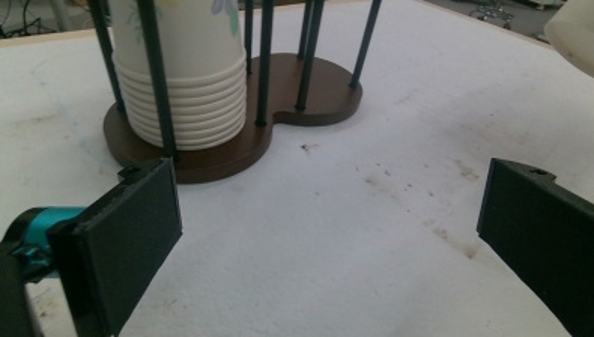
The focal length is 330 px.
The 3D distance between point (x=534, y=193) and point (x=471, y=62) comes to 38.1 centimetres.
Between point (x=534, y=193) and point (x=588, y=163), the more distant from the lens is point (x=588, y=163).
Point (x=215, y=2) appears at a camera distance of 15.1 centimetres.
The distance from the camera to point (x=471, y=62) comes out to 39.7 centimetres.
Straight-line distance, point (x=247, y=322) to point (x=215, y=2): 14.3 centimetres.
From the lens, point (x=269, y=250) is about 16.1 centimetres away.
